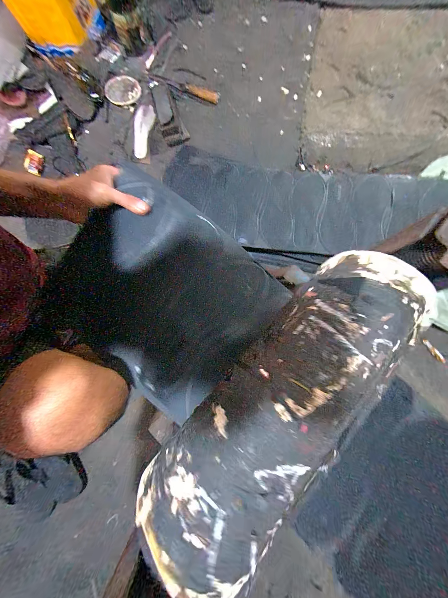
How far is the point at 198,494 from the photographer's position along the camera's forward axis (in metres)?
0.160

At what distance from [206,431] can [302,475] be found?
8.6 centimetres

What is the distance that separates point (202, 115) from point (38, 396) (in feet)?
3.282

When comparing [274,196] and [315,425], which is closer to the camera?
[315,425]

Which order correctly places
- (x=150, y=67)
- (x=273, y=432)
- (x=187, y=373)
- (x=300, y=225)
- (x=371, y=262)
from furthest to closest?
(x=150, y=67)
(x=300, y=225)
(x=187, y=373)
(x=371, y=262)
(x=273, y=432)

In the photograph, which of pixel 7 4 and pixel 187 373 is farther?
pixel 7 4

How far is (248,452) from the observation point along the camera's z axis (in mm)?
163

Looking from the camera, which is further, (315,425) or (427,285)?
(427,285)

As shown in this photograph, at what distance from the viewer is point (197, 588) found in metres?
0.141

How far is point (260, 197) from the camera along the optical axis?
2.329 feet

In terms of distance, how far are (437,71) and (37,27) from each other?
1.722 m

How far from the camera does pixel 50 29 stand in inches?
29.55

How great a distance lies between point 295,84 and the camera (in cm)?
82.1

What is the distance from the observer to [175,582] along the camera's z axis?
144mm

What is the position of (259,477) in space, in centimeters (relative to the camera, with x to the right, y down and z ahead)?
(2.8, 14.1, 15.7)

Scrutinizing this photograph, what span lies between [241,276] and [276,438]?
22.3 centimetres

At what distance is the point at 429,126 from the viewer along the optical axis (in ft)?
2.835

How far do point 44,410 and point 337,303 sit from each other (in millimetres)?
315

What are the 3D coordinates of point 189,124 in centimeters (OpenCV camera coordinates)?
(-14.5, -73.0, 83.4)

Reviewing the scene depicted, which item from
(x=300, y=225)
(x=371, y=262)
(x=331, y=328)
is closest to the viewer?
(x=331, y=328)

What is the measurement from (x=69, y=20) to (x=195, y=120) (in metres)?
0.568

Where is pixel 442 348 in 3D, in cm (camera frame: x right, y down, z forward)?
(72.6, 16.4, 66.2)

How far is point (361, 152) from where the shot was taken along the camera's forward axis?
0.809m
